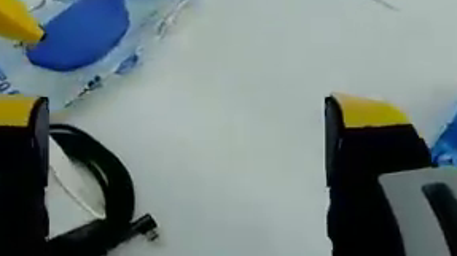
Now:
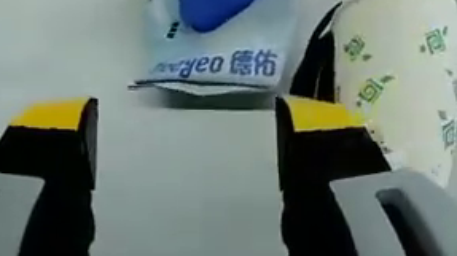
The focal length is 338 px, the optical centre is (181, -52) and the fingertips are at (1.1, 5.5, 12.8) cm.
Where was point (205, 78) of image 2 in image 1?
out of view
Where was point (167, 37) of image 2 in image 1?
[14, 45]
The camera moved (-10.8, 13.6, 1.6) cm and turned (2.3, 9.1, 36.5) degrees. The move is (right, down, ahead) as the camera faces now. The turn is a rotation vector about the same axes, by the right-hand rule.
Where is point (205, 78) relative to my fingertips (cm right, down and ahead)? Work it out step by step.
Match in image 1: out of view, so can't triangulate
Estimated depth ≈ 20.3 cm
Right of the camera ≈ 1.5 cm
Down from the camera ≈ 8.3 cm
Offset = (right, down, depth) - fingertips = (1.5, 8.3, 20.3) - (1.1, 5.5, 12.8) = (0.4, 2.8, 7.5) cm
Would closing now pinch that exact spot? no
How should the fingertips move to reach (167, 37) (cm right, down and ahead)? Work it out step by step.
Match in image 1: (14, 45)
Lens distortion: too large to triangulate
Estimated depth ≈ 25.9 cm
Right of the camera ≈ -1.1 cm
Down from the camera ≈ 7.0 cm
Offset = (right, down, depth) - fingertips = (-1.1, 7.0, 25.9) - (1.1, 5.5, 12.8) = (-2.2, 1.5, 13.1) cm
Would closing now pinch that exact spot? no
